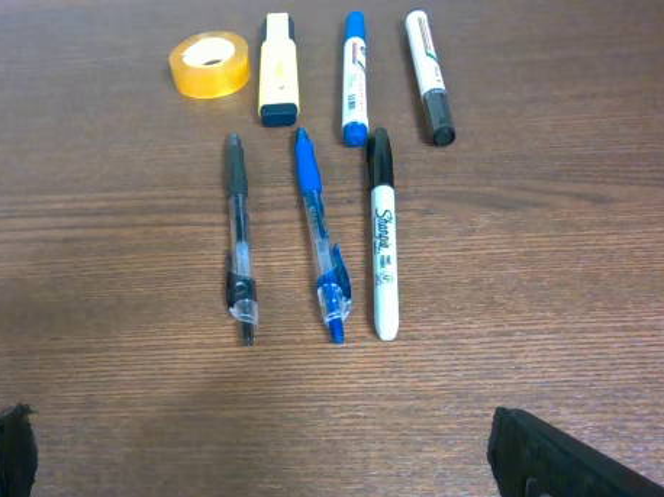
For pointing at the blue marker @ column 353, row 55, the required shift in the wrist image is up.
Considering the yellow highlighter and the blue pen @ column 334, row 284, the one nearest the gripper tips turns out to be the blue pen.
Centering the tool tip on the blue marker @ column 353, row 55 calls for a sideways translation of 5.7 centimeters to the right.
